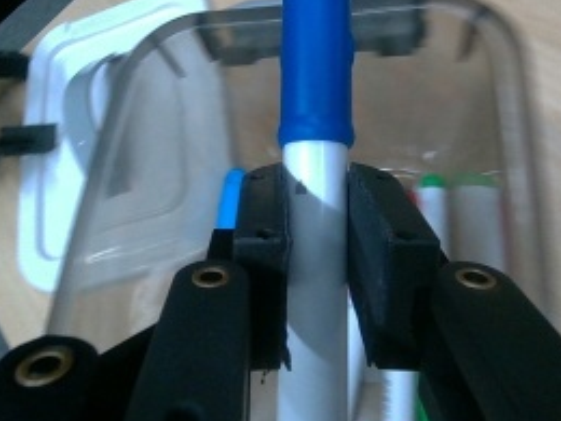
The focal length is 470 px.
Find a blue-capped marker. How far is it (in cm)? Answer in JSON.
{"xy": [313, 65], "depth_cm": 10.3}
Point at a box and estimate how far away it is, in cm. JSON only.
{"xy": [521, 121], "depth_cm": 15.0}
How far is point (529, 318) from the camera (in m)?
0.063
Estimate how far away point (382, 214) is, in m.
0.081
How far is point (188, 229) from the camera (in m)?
0.307
